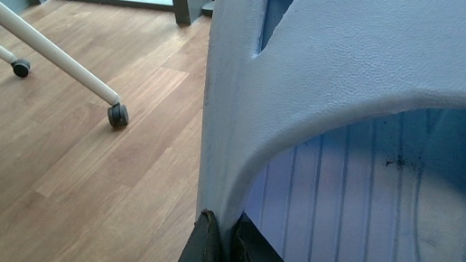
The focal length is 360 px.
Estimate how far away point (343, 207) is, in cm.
14.7
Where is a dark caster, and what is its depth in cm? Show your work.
Location: (118, 114)
Edge pixels: (116, 104), (120, 126)
Size in pixels = sqrt((120 - 116)^2 + (126 - 104)^2) = 22 px
True size: about 5.8 cm
Distance from the camera = focal length * true size / size in pixels = 360 * 5.8 / 22 = 94.9 cm
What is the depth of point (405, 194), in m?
0.145
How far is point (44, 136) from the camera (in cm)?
96.7
